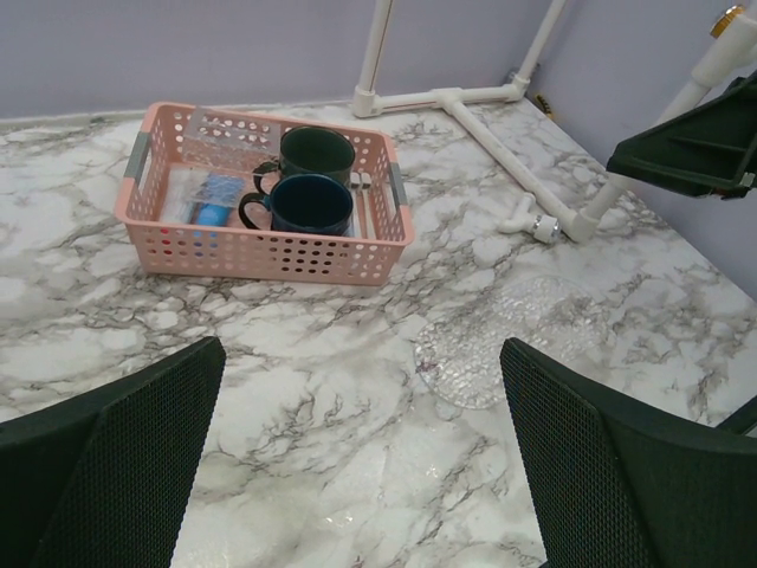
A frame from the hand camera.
Aligning the TCP with the pink basket @ <232, 251> requires a shift to the left.
Right now, the navy mug @ <311, 204> is 0.411 meters from the gripper tips.
For the fingertips to be even with the pink basket @ <232, 251>, the arm must advance 0.255 meters.
